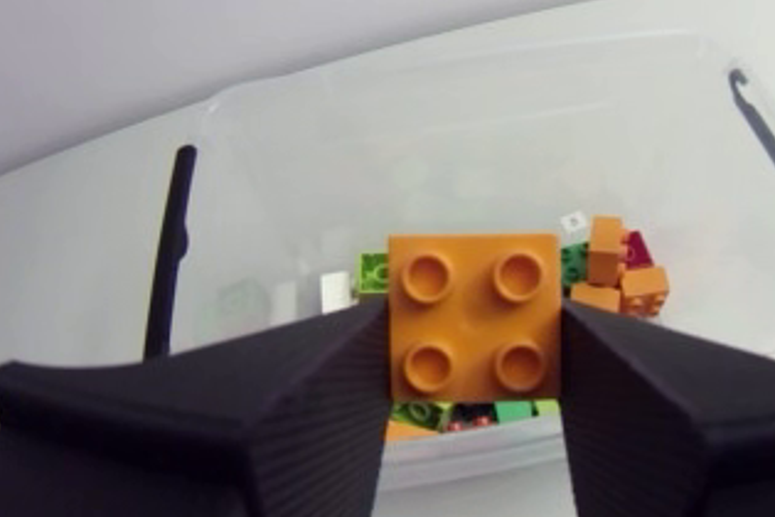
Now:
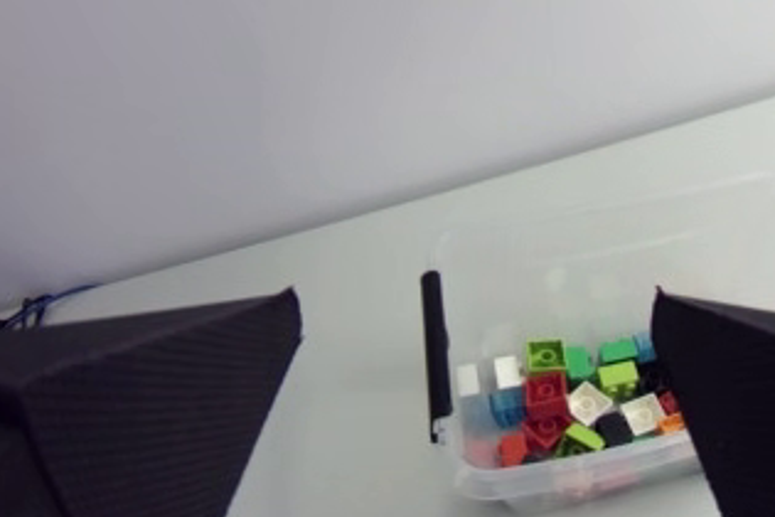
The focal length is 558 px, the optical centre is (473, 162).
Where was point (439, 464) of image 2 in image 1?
hidden
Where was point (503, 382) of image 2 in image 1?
[328, 307]
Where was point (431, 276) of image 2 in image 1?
[186, 154]
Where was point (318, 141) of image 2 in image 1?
[153, 9]
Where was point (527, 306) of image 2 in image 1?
[361, 204]
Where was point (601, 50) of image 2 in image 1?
out of view
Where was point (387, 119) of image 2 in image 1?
out of view
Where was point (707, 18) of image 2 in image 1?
out of view
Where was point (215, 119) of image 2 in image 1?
out of view
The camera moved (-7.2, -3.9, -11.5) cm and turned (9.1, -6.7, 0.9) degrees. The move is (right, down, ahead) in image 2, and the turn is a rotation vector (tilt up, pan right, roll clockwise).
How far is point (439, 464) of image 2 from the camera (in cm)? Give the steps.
In image 1: hidden, so can't triangulate
Estimated depth ≈ 42.2 cm
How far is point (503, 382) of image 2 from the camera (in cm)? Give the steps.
In image 1: (328, 307)
Lens distortion: too large to triangulate
Estimated depth ≈ 44.4 cm
